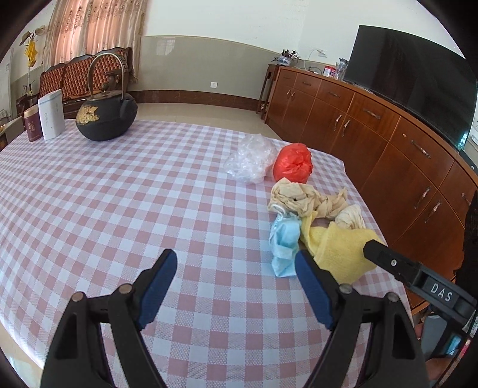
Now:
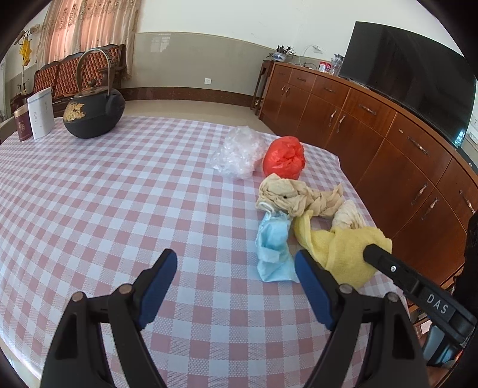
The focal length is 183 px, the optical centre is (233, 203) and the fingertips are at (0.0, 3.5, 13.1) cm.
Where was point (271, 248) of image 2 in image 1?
[284, 245]
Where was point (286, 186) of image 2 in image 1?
[296, 190]
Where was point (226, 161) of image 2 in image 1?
[240, 167]
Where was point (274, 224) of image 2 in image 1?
[287, 224]
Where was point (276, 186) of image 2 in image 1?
[286, 189]
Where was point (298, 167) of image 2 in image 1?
[306, 172]
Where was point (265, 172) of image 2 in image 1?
[275, 177]
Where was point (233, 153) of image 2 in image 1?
[246, 159]
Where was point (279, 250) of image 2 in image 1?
[291, 248]
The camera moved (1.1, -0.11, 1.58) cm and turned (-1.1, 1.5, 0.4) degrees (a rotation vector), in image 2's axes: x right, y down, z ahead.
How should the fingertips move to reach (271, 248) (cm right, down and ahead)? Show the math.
Match in image 1: (284, 245)
Lens distortion: small
Without the rotation = (284, 245) rotated by (1.1, -1.5, -0.4) degrees = (279, 241)
Parallax in x = 279 - 271 = 8 px, too small to triangulate
Depth by eye: about 14.4 cm
Right of the camera = (x - centre x) * depth / focal length = (271 - 233) * 14.4 / 183 = 3.0 cm
Down from the camera = (y - centre y) * depth / focal length = (248 - 203) * 14.4 / 183 = 3.5 cm
Offset = (right, down, depth) - fingertips = (3.0, 3.5, 14.4) - (0.0, 3.5, 13.1) = (3.0, 0.0, 1.3) cm
Between the fingers? maybe
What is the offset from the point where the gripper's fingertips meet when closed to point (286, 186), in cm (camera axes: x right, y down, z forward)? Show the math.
Match in image 1: (296, 190)
Lens distortion: small
Without the rotation = (296, 190) rotated by (1.1, -1.5, -0.4) degrees = (291, 186)
Parallax in x = 291 - 286 = 5 px, too small to triangulate
Depth by eye: about 18.5 cm
Right of the camera: about 5.6 cm
Down from the camera: about -1.7 cm
Offset = (right, down, depth) - fingertips = (5.6, -1.7, 18.5) - (0.0, 3.5, 13.1) = (5.6, -5.2, 5.4) cm
Between the fingers? no
